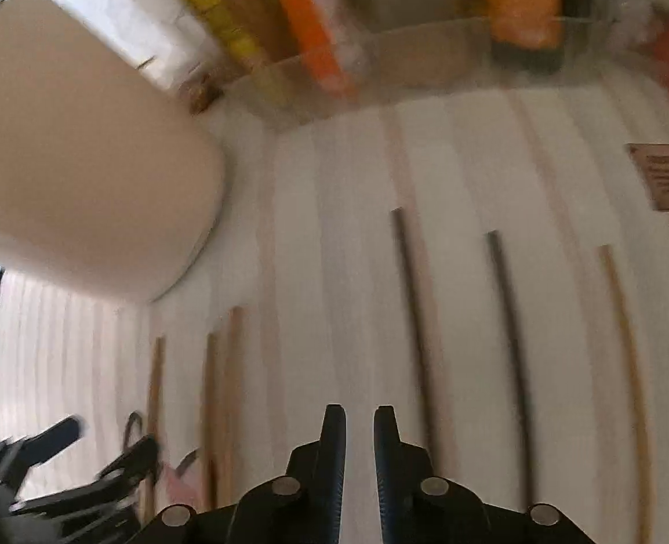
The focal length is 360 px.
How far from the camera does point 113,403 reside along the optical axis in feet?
0.70

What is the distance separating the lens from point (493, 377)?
0.446ft

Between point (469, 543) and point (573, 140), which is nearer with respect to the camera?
point (469, 543)

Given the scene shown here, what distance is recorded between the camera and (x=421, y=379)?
147mm

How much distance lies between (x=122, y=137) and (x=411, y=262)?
15.7 cm

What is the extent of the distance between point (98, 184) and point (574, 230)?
228 millimetres

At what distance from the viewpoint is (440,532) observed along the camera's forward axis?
55mm

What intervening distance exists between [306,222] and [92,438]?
23.7 cm

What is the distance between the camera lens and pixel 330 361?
0.541 feet

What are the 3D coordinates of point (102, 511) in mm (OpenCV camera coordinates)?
(-115, 107, 115)

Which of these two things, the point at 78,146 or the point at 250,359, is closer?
the point at 78,146

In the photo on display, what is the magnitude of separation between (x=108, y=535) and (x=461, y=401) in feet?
0.56

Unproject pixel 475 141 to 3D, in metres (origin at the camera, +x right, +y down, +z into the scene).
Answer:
(0.073, -0.072, 0.173)

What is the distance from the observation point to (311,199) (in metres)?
0.20

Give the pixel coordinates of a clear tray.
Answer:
(420, 36)

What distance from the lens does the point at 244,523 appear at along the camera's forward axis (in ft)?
0.18

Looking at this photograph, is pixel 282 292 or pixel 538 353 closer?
pixel 538 353

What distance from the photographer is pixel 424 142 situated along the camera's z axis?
184 millimetres
